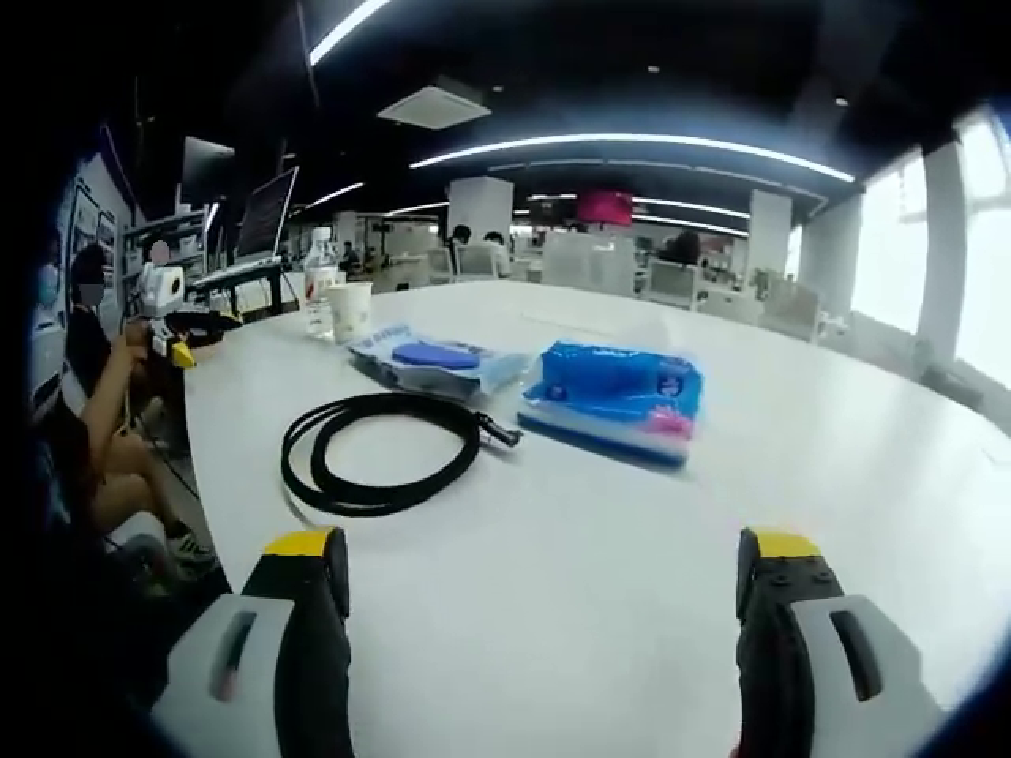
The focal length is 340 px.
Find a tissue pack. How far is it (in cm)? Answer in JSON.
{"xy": [615, 395], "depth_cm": 25.2}
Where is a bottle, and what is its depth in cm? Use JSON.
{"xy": [319, 286], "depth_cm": 42.1}
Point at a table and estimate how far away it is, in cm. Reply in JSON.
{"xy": [632, 553], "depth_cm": 15.3}
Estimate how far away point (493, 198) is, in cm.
472.4
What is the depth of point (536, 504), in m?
0.186
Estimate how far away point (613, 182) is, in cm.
461.0
